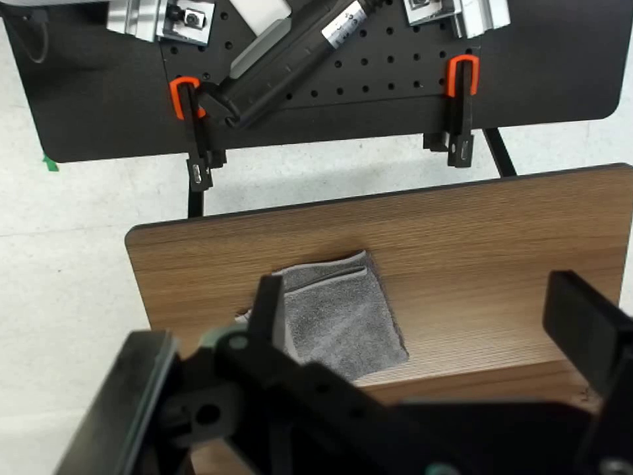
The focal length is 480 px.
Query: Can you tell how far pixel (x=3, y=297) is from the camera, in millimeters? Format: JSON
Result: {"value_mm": 1446}
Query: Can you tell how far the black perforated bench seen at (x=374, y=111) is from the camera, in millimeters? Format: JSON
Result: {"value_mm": 521}
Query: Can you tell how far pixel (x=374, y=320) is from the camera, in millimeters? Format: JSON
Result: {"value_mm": 629}
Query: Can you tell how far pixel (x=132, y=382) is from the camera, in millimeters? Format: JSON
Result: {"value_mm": 102}
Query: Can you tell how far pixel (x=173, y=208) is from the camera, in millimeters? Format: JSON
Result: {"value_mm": 1346}
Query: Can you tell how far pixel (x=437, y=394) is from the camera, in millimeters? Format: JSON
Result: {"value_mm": 707}
